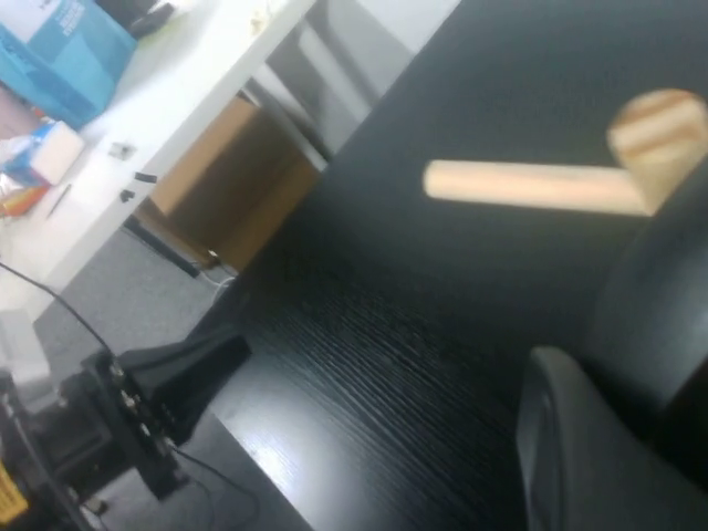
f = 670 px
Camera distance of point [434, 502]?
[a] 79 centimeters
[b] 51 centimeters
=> [b] 51 centimeters
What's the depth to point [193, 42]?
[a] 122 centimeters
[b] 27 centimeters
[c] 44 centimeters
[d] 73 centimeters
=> [a] 122 centimeters
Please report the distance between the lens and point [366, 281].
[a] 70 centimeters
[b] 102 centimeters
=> [a] 70 centimeters
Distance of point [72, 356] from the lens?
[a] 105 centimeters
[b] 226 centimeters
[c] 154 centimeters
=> [b] 226 centimeters
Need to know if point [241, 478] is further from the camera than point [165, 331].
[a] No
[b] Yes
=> [a] No
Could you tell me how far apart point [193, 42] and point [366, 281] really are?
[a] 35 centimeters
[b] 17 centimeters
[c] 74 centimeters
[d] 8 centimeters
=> [c] 74 centimeters
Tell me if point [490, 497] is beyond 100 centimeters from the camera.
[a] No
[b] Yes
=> [a] No
